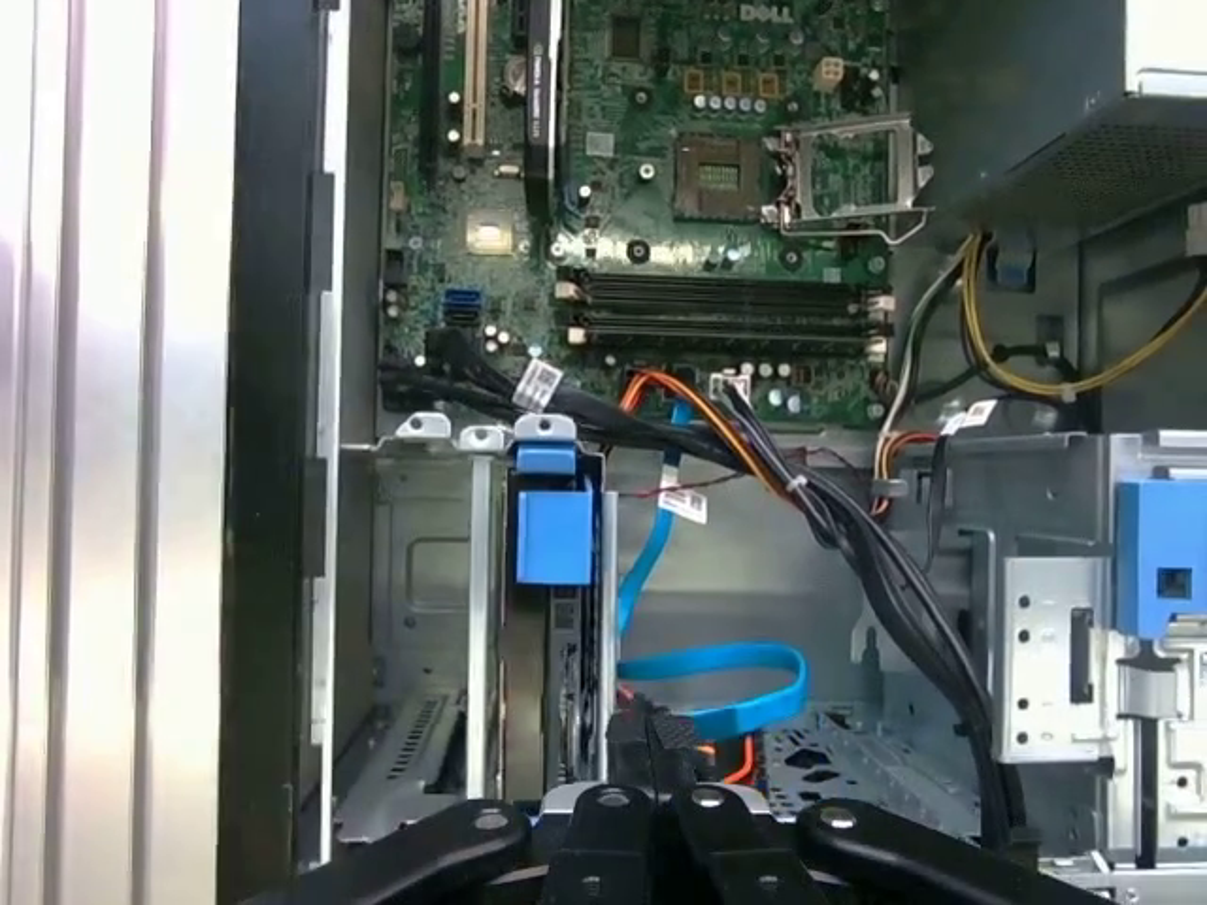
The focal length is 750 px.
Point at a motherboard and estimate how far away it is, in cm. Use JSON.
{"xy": [668, 183], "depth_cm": 36.0}
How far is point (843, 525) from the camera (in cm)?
30.1
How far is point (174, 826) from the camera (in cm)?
35.3
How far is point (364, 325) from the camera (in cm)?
31.6
